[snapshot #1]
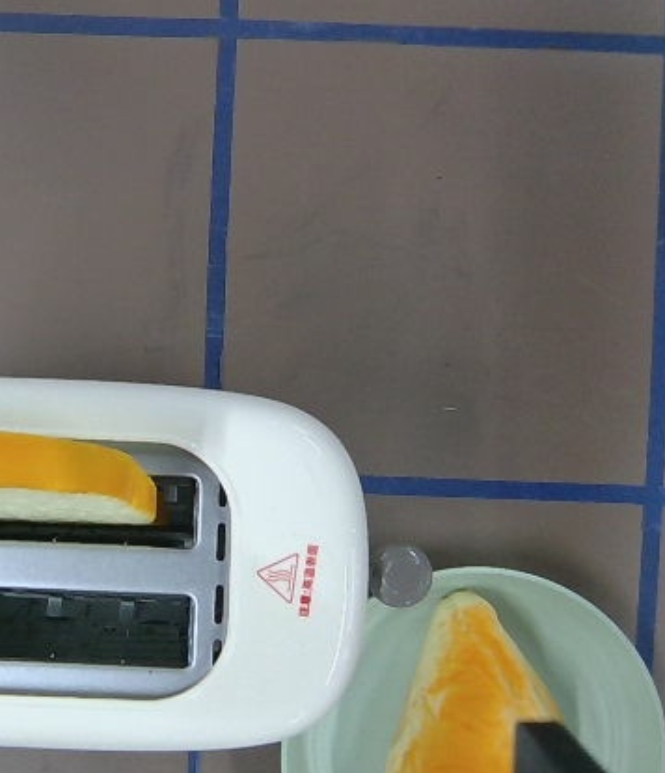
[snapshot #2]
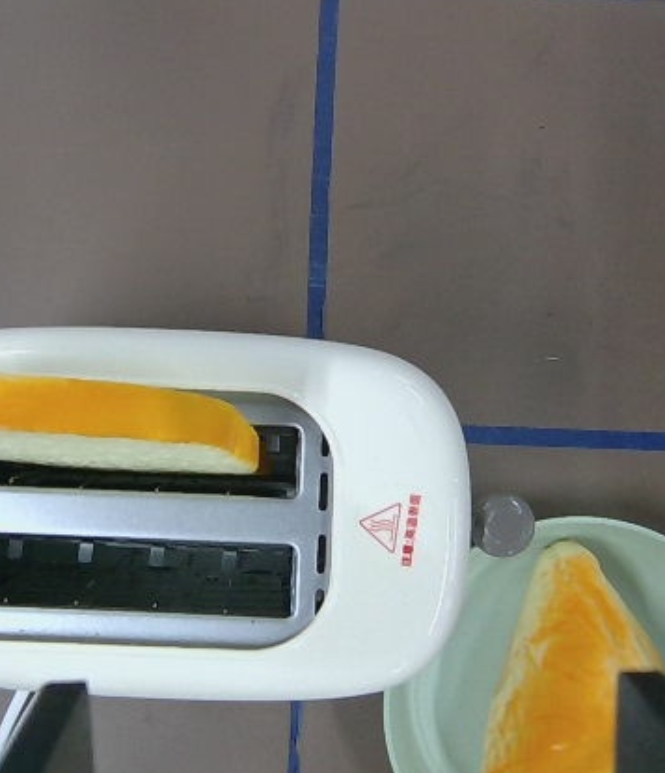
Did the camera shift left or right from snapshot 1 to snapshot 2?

Left.

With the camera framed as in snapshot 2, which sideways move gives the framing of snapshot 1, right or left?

Right.

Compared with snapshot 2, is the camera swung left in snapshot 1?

No.

